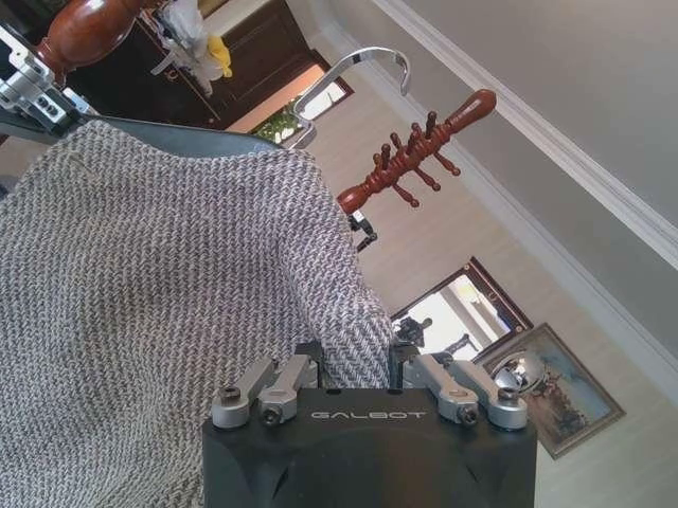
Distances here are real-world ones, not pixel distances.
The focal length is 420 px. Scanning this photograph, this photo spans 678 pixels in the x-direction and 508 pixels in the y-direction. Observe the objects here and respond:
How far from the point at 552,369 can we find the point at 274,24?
4448mm

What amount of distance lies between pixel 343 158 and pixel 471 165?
52.05 inches

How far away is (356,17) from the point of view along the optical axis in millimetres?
4340

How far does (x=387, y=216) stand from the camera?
4060mm

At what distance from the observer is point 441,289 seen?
361.2 cm

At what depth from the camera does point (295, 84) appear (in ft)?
17.305

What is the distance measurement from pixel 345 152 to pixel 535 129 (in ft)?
6.866

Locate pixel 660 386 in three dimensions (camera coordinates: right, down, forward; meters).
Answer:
(2.355, 0.937, 2.970)

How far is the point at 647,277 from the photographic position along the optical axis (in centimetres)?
261.8

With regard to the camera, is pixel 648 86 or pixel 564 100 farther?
pixel 564 100

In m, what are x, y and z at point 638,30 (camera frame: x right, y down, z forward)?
(1.316, -0.987, 1.784)

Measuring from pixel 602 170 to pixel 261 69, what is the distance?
12.740 feet

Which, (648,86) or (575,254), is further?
(575,254)

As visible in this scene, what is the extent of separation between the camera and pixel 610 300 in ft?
10.535

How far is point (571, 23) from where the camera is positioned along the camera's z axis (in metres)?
2.064

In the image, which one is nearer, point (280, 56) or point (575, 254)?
point (575, 254)

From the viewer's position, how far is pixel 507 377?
160.5 cm
